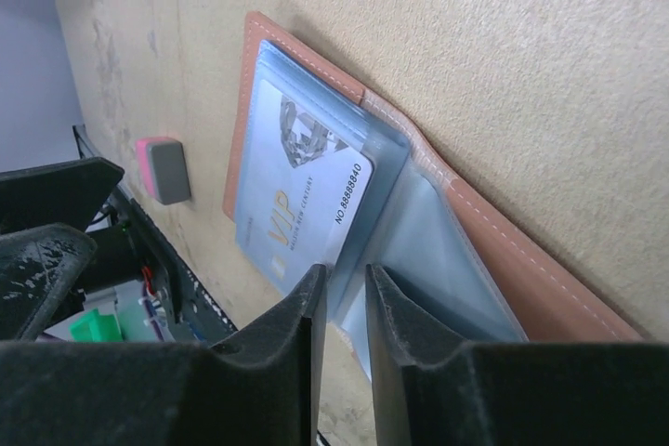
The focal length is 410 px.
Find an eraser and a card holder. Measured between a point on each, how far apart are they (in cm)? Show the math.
Eraser: pixel (161, 150), depth: about 27.2 cm
Card holder: pixel (560, 311), depth: about 9.6 cm
Gap across the image: about 19.3 cm
Depth gap = 27.2 - 9.6 = 17.6 cm
Total distance = sqrt(gap across the image^2 + depth gap^2) = sqrt(19.3^2 + 17.6^2) = 26.1 cm
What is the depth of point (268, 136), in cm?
14.9
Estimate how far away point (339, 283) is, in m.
0.156
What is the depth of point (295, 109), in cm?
13.3
